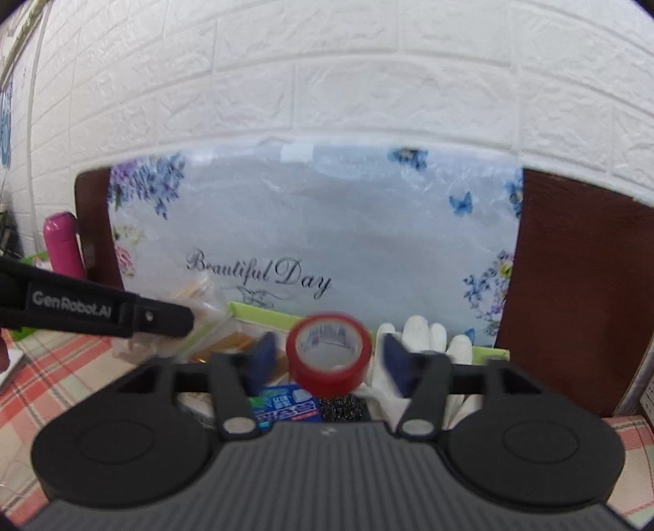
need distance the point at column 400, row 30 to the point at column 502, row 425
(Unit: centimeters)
28.3
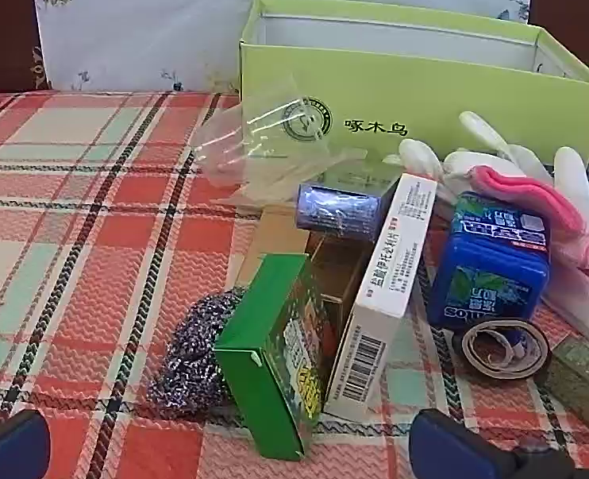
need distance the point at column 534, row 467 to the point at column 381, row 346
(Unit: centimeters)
14.1
